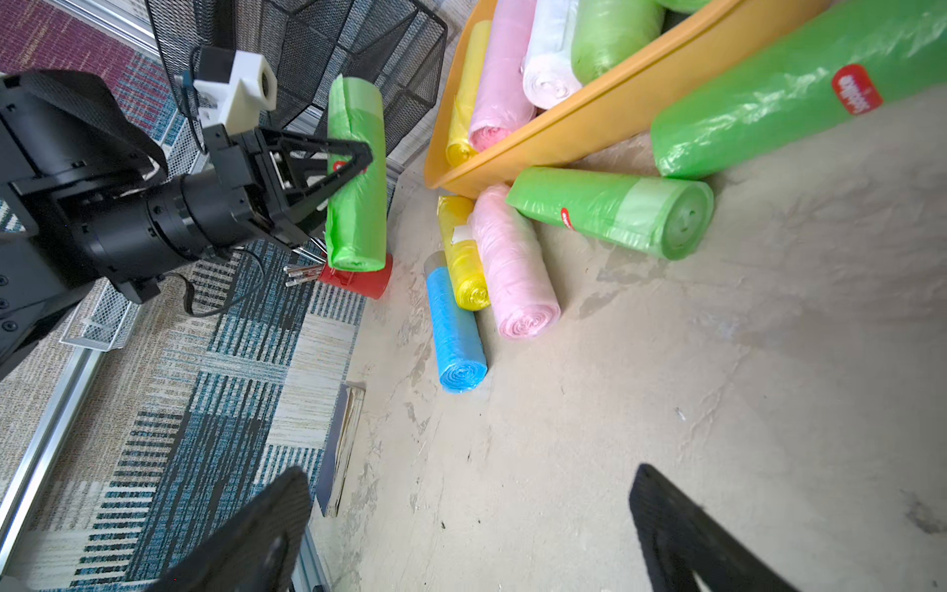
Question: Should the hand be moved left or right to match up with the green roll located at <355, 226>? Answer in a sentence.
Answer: I'd say left.

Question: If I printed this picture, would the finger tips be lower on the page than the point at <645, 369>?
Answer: Yes.

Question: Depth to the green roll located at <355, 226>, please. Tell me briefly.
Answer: Maybe 26.6 cm.

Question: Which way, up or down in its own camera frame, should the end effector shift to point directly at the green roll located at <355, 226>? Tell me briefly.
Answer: Should be up.

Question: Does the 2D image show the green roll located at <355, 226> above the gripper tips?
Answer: Yes.

